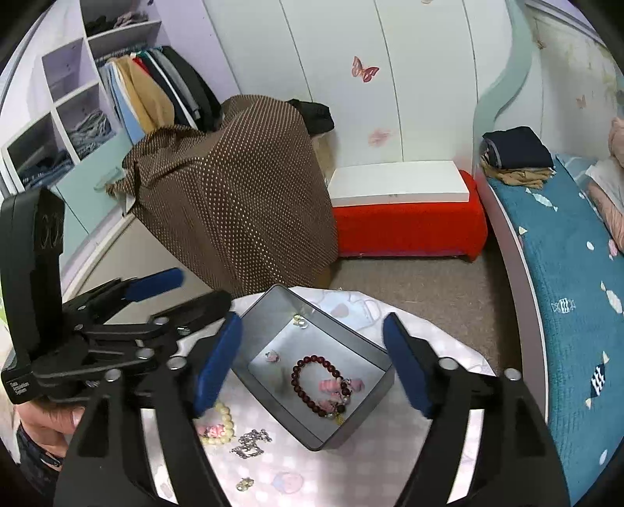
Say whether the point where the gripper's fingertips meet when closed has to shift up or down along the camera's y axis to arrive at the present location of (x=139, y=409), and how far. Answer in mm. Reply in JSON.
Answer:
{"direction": "down", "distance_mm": 19}

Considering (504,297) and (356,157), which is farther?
(356,157)

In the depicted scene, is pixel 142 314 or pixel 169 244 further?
pixel 169 244

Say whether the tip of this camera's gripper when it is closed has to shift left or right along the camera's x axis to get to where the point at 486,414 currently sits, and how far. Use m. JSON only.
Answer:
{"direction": "right", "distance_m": 0.062}

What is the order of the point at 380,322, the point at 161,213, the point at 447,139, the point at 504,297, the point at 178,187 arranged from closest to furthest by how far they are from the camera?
the point at 380,322, the point at 178,187, the point at 161,213, the point at 504,297, the point at 447,139

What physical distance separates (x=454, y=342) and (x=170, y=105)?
1169 millimetres

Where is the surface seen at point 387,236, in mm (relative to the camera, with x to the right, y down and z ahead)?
(340, -77, 1040)

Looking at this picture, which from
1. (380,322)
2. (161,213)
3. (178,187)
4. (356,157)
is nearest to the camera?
(380,322)

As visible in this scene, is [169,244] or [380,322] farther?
[169,244]

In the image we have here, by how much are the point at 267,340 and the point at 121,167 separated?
2.964 ft

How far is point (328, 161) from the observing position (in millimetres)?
1166

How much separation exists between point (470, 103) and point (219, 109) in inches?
47.49

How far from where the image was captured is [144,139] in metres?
0.68

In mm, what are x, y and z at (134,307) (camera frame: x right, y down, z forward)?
(-640, 192, 683)

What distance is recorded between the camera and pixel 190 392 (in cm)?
6.2

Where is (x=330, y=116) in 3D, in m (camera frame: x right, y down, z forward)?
(0.082, -0.617, 0.957)

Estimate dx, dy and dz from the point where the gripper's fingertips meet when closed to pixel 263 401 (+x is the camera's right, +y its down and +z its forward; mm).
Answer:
(-41, 84, 38)

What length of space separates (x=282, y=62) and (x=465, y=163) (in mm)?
1023

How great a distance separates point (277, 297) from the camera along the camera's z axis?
24.9 cm

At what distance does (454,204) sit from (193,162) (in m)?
0.94

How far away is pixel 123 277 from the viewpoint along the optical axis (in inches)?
25.56

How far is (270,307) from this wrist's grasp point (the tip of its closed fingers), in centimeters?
13.0

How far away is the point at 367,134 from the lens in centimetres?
105.7

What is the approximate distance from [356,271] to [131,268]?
101.3 cm

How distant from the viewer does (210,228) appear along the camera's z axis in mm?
646

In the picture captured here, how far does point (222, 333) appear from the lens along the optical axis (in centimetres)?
9.2

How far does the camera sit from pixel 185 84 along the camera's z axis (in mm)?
787
